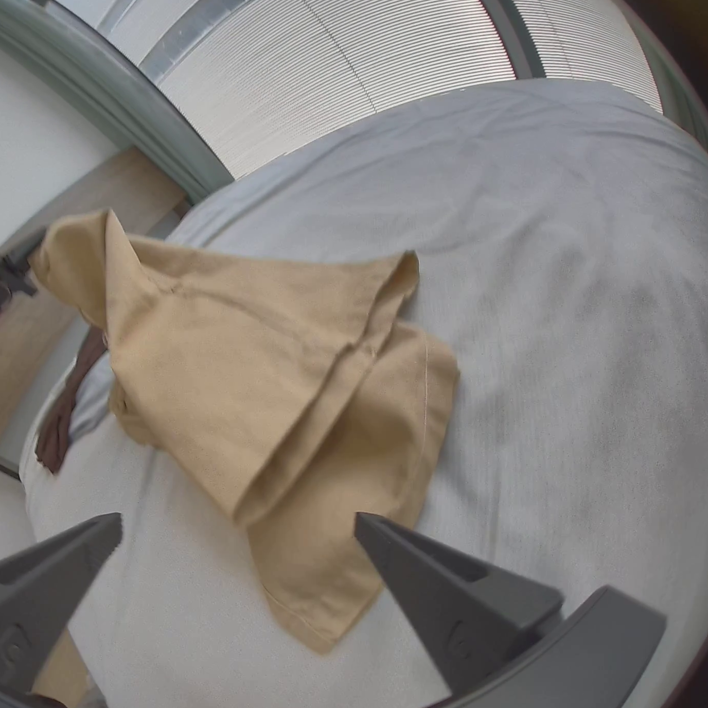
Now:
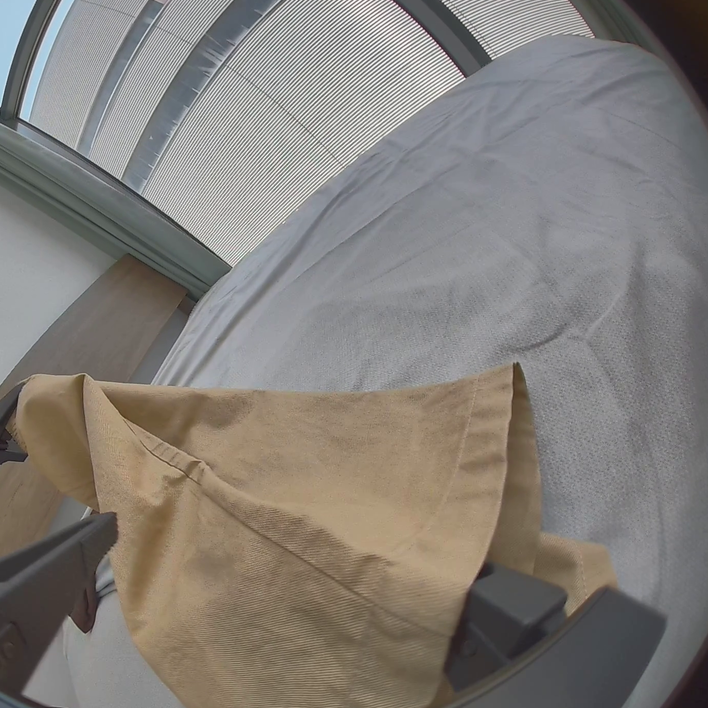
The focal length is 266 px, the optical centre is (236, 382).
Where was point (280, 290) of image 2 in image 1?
[277, 202]
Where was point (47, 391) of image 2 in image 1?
[77, 221]
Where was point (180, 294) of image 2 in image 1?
[179, 195]
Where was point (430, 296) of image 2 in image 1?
[382, 219]
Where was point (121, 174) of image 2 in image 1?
[139, 62]
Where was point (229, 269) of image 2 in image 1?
[232, 181]
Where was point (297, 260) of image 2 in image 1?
[298, 181]
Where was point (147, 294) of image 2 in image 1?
[146, 188]
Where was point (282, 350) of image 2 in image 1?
[266, 244]
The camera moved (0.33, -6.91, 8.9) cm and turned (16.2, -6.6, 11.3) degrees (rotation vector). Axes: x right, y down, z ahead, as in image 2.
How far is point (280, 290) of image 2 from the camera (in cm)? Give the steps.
In image 1: (277, 202)
Lens distortion: too large to triangulate
Estimated depth ≈ 46.8 cm
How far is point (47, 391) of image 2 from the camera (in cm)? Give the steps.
In image 1: (77, 221)
Lens distortion: too large to triangulate
Estimated depth ≈ 19.9 cm
